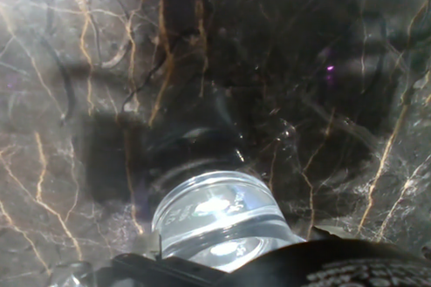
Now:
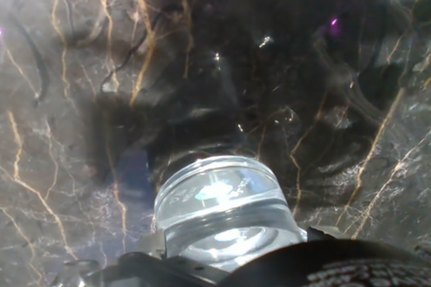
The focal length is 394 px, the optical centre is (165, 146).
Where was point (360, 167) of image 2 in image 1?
[371, 185]
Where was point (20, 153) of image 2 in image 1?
[44, 174]
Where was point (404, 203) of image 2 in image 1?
[416, 223]
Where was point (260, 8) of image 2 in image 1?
[269, 30]
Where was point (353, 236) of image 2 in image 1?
hidden
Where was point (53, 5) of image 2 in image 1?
[82, 30]
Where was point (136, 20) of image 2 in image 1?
[156, 43]
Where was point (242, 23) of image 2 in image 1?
[253, 45]
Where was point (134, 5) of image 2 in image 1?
[155, 30]
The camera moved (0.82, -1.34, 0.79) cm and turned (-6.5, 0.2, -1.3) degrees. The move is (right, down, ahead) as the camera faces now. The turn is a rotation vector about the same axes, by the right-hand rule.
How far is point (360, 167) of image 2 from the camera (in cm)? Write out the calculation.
In image 1: (371, 185)
Lens distortion: small
Without the rotation = (371, 185) rotated by (6.5, -0.2, 1.3) degrees = (368, 145)
Disparity in y = 145 - 167 = -22 px
Pixels from centre = 145 - 146 = -1 px
Depth = (focal length * move down - pixels from centre * move ahead) / disparity = (394 * (-1.34) - (-1) * 0.79) / (-22) = (-527.96 - (-0.79)) / (-22) = -527.17 / (-22) = 24.0 cm
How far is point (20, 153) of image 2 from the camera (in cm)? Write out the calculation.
In image 1: (44, 174)
Lens distortion: small
Without the rotation = (44, 174) rotated by (6.5, -0.2, 1.3) degrees = (43, 126)
Disparity in y = 126 - 153 = -27 px
Pixels from centre = 126 - 146 = -20 px
Depth = (focal length * move down - pixels from centre * move ahead) / disparity = (394 * (-1.34) - (-20) * 0.79) / (-27) = (-527.96 - (-15.8)) / (-27) = -512.16 / (-27) = 19.0 cm
